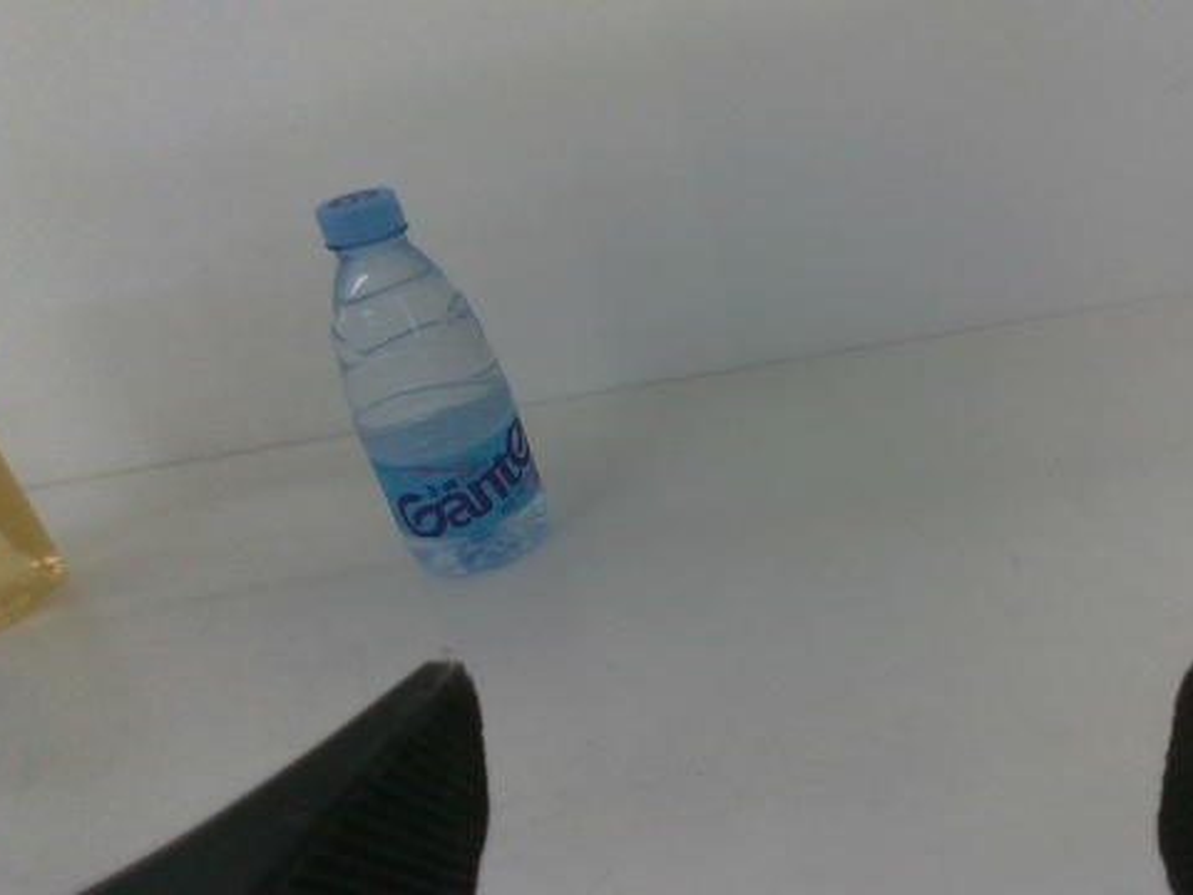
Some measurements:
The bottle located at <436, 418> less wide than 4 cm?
No.
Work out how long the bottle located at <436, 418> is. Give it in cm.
16.8
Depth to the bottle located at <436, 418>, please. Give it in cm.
46.9
